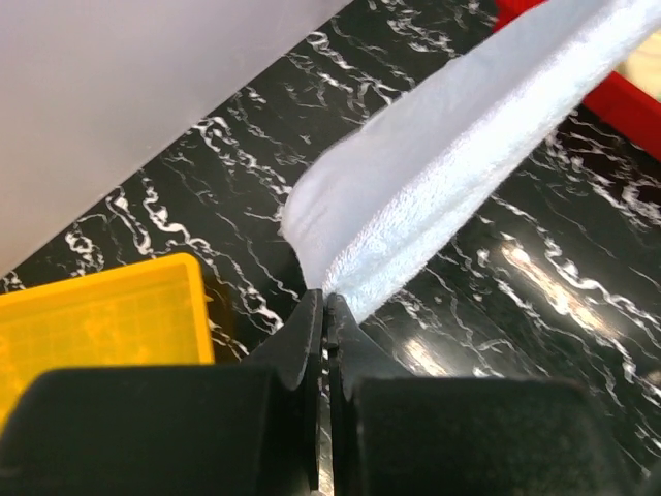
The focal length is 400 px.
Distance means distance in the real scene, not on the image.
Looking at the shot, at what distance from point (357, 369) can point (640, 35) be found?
19.1cm

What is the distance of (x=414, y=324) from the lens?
1.608ft

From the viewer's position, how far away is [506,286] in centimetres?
49.8

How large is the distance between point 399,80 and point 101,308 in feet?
1.679

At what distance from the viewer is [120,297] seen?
0.506 meters

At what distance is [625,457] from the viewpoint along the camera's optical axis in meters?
0.443

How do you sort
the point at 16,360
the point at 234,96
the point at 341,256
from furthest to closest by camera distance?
the point at 234,96 > the point at 16,360 > the point at 341,256

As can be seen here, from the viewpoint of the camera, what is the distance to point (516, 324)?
0.485 meters

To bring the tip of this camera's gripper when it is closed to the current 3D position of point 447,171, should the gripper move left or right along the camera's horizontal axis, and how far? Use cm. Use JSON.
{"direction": "right", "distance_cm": 4.7}

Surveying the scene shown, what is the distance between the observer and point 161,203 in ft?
1.793

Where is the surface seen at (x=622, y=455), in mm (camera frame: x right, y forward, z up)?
(323, 444, -226)

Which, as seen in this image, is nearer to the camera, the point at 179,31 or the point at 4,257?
the point at 179,31

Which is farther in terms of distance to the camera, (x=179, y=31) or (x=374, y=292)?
(x=179, y=31)

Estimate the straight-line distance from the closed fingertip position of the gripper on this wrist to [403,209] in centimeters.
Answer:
4.6

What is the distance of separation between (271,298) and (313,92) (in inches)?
12.00

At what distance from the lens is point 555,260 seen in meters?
0.505

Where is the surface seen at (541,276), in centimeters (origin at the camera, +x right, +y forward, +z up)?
(26.2, 50.0, -3.1)

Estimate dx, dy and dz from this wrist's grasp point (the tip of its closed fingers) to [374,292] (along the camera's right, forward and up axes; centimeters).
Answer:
(1.8, 0.6, 0.3)

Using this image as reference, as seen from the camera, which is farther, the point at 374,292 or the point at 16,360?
the point at 16,360

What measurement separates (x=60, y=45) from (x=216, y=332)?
0.336 meters

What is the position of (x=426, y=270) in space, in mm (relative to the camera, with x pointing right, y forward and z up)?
(118, 508, -23)

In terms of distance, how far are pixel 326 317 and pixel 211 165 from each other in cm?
49.3

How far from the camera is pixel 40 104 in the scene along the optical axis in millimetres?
400

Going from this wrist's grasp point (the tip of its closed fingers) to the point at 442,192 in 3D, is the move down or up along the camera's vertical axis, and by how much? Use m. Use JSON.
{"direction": "up", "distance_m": 0.042}

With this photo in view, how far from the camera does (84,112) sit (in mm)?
441

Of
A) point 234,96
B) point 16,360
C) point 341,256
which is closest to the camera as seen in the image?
point 341,256

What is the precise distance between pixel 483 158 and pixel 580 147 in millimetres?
489
